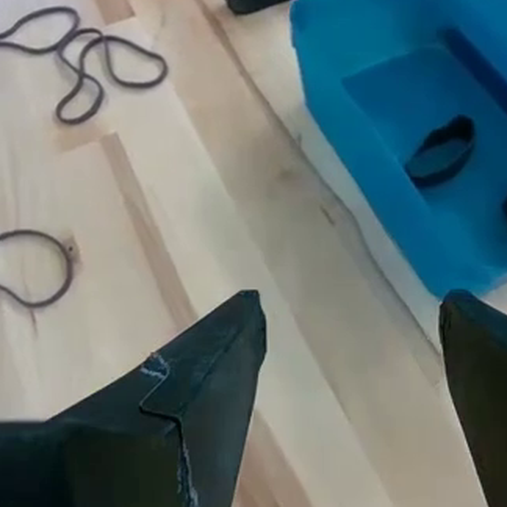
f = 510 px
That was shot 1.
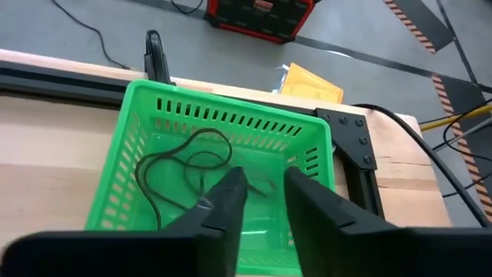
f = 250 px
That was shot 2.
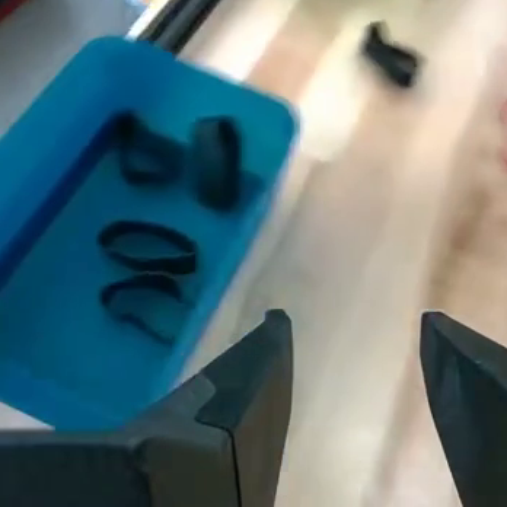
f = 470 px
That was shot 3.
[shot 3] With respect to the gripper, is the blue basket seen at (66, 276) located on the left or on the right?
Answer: Left.
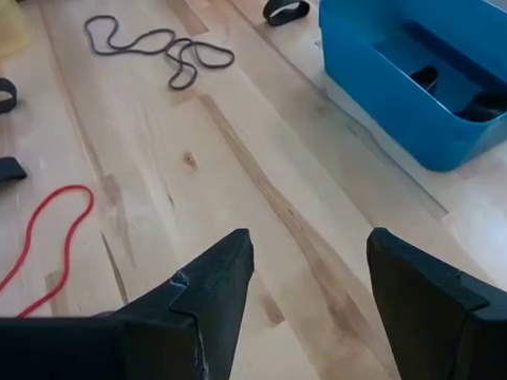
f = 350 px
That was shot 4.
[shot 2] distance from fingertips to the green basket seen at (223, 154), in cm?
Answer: 11.8 centimeters.
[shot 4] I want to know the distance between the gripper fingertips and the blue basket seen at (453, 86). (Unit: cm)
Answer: 29.1 centimeters.
